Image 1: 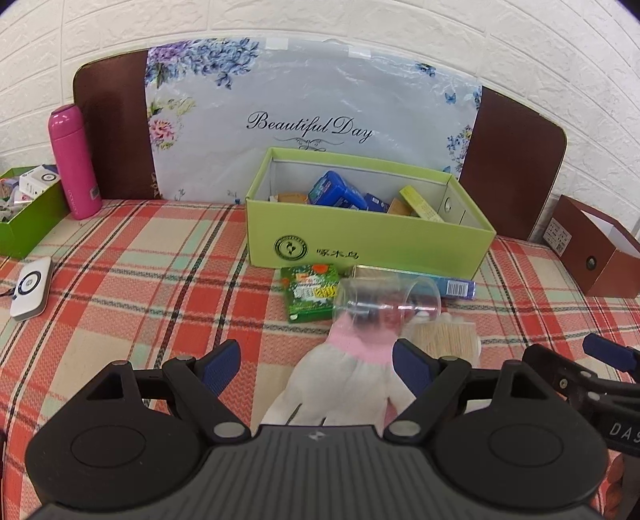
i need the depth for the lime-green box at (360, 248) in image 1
Approx. 313 millimeters.
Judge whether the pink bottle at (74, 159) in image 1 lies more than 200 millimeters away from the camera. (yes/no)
Yes.
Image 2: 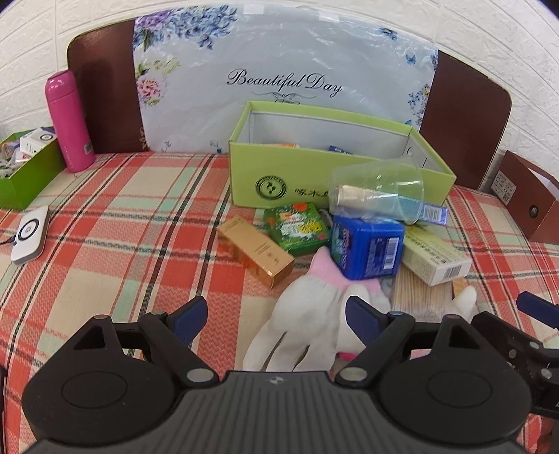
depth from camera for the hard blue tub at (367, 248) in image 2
Approx. 218 millimeters.
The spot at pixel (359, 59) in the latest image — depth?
Approx. 305 millimeters.
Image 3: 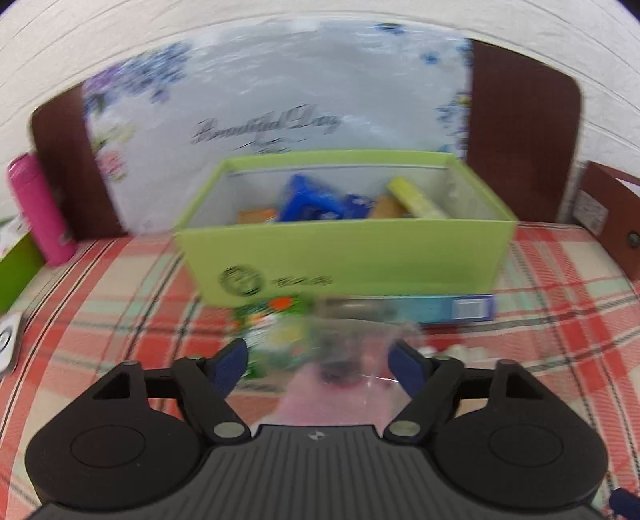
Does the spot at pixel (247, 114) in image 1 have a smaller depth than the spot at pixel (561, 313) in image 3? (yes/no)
No.
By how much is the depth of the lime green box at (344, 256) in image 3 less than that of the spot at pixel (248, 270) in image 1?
109 millimeters.
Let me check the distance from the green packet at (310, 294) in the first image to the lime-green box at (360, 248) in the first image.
Approx. 73 millimeters.
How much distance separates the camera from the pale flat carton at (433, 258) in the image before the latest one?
Approx. 210 millimeters.
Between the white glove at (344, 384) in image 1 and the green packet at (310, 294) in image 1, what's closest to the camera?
The white glove.
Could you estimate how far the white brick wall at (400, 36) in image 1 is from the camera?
Approx. 300 millimeters.
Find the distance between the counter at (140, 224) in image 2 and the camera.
Approx. 285 millimeters.
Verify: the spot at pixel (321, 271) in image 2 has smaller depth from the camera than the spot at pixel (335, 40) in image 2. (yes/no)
Yes.
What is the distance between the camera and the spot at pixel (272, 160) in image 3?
Approx. 329 millimeters.
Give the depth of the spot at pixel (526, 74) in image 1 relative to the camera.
Approx. 304 millimeters.
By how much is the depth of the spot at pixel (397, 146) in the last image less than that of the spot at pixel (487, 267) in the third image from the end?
71 millimeters.
